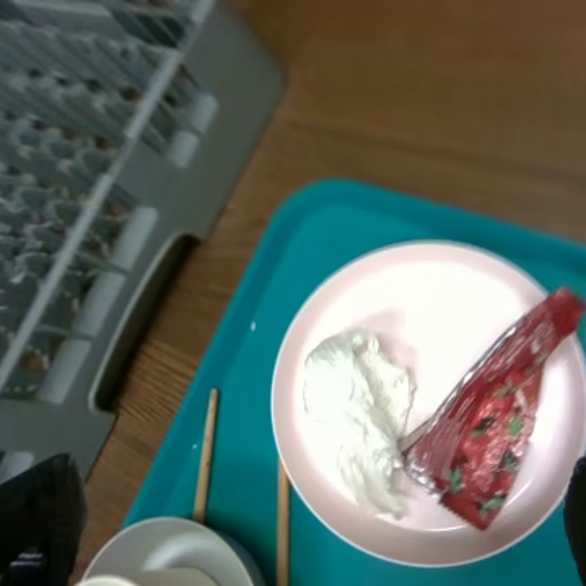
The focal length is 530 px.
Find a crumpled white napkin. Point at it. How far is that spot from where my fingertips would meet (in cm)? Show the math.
Where the fingertips would meet: pixel (321, 485), depth ≈ 9.5 cm
Crumpled white napkin: pixel (357, 414), depth ≈ 32.3 cm
Ahead = object depth − fingertip depth = 32.3 − 9.5 = 22.8 cm
Right of the fingertips ≈ 2.1 cm
Down from the fingertips ≈ 4.1 cm
Total distance = √(ahead² + right² + down²) = √(22.8² + 2.1² + 4.1²) = 23.3 cm
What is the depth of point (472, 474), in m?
0.287
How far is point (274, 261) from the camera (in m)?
0.392
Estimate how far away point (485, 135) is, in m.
0.364
